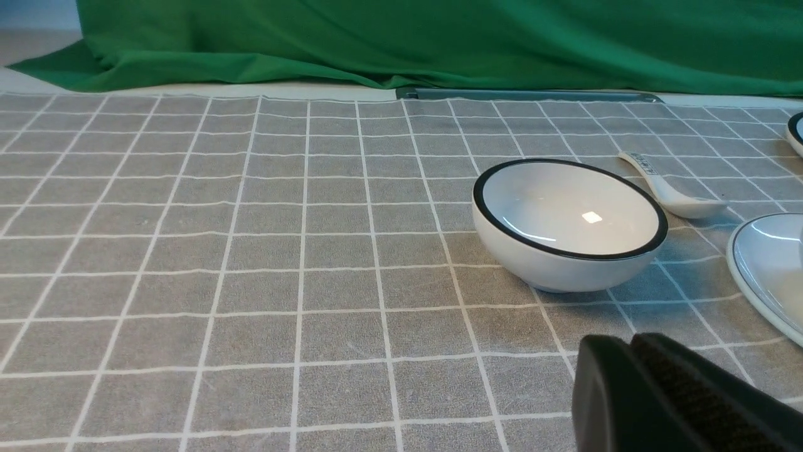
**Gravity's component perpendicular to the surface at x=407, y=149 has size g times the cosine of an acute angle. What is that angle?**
0 degrees

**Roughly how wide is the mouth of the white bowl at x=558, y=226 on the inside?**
105 mm

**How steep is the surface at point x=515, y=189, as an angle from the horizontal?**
49 degrees

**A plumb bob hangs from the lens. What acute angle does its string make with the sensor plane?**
35 degrees

